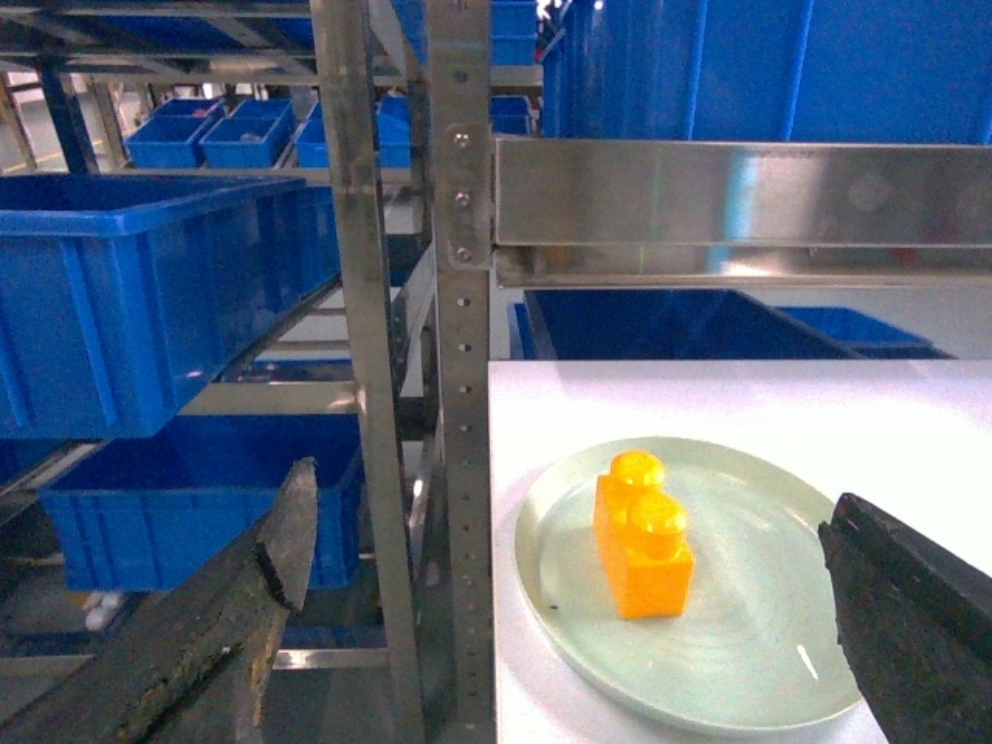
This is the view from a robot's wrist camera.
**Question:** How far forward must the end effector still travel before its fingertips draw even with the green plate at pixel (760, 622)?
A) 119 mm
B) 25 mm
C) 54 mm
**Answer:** A) 119 mm

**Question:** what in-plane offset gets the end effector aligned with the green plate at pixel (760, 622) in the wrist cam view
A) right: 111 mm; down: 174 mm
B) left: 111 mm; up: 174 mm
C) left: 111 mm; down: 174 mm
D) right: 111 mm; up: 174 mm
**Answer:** A) right: 111 mm; down: 174 mm

